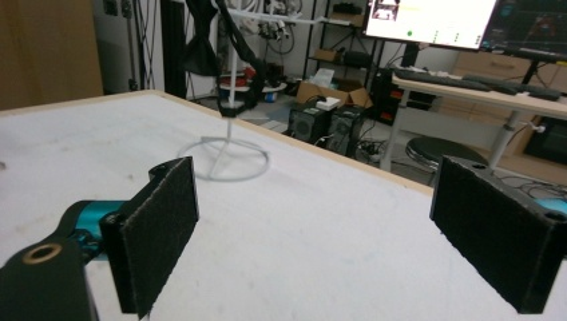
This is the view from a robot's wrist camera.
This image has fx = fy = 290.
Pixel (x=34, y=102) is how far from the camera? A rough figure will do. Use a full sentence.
Pixel (x=34, y=102) sits 1.66 m from the camera.
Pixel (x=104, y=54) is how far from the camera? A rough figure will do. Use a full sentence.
Pixel (x=104, y=54) sits 2.26 m from the camera.
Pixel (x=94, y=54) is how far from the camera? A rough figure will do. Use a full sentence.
Pixel (x=94, y=54) sits 1.83 m from the camera.
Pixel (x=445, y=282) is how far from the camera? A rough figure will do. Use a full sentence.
Pixel (x=445, y=282) sits 0.27 m from the camera.
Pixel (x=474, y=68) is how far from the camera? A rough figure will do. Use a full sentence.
Pixel (x=474, y=68) sits 2.10 m from the camera.
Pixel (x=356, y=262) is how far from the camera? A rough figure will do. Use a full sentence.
Pixel (x=356, y=262) sits 0.28 m from the camera.
